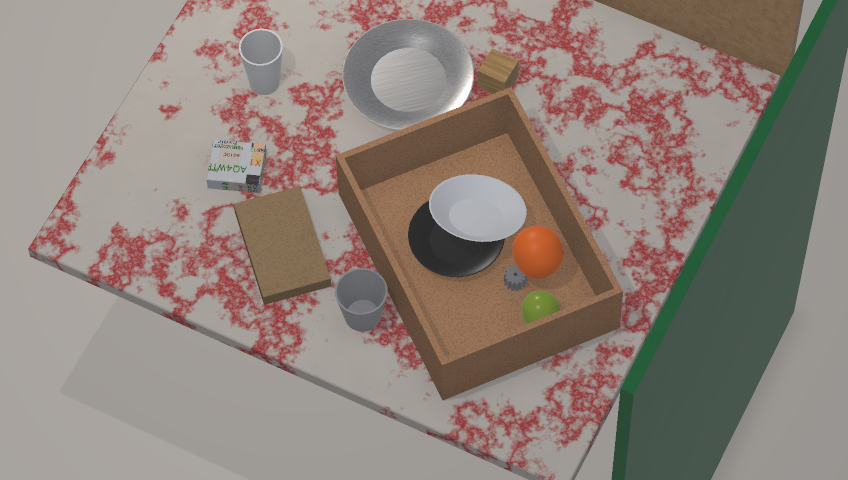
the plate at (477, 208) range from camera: 4.7 meters
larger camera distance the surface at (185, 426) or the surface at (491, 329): the surface at (185, 426)
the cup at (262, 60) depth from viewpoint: 4.8 meters
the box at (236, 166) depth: 4.7 meters
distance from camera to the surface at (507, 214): 4.7 meters
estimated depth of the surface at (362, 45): 4.9 meters
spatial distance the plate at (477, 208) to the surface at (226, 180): 0.4 meters
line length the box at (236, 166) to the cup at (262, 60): 0.2 meters
